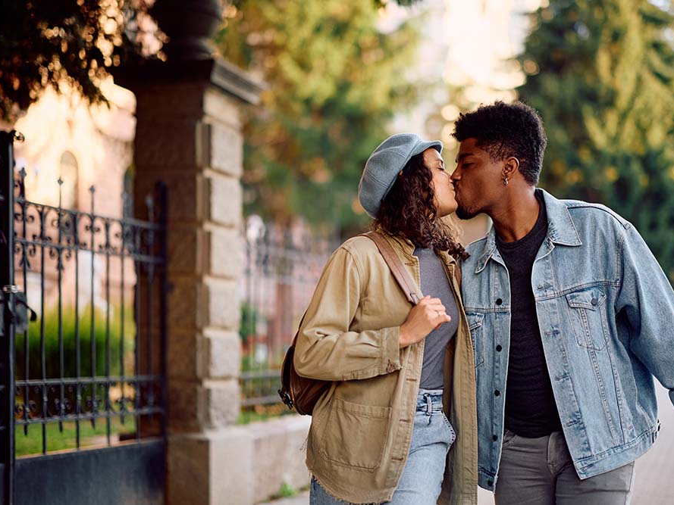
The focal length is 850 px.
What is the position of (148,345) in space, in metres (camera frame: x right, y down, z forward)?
(-1.44, 0.72, 6.55)

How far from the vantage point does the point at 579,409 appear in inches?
126

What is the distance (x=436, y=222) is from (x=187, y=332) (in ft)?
12.0

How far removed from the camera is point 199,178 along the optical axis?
6.61m

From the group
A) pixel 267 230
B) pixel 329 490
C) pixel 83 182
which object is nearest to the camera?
pixel 329 490

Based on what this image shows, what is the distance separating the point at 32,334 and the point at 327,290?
530 cm

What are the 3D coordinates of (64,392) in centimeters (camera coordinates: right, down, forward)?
(-183, 94, 573)

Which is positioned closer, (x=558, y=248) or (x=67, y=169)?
(x=558, y=248)

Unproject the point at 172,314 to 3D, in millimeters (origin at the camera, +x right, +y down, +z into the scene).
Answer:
(-1281, 484, 6641)

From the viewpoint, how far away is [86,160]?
1496cm

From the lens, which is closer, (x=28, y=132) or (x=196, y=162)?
(x=196, y=162)

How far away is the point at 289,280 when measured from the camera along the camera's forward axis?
363 inches

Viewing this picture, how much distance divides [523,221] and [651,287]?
600mm

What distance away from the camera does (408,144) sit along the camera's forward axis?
3.33 metres

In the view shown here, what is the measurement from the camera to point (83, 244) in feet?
19.4

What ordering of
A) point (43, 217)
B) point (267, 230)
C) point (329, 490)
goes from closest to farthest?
point (329, 490), point (43, 217), point (267, 230)

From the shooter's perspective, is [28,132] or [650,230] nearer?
[28,132]

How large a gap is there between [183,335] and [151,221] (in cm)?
92

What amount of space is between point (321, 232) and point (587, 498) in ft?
65.3

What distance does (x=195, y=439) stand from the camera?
6482 millimetres

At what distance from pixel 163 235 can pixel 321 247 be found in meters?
3.88

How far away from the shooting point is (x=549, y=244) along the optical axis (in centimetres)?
344

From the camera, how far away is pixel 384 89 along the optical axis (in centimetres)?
2139
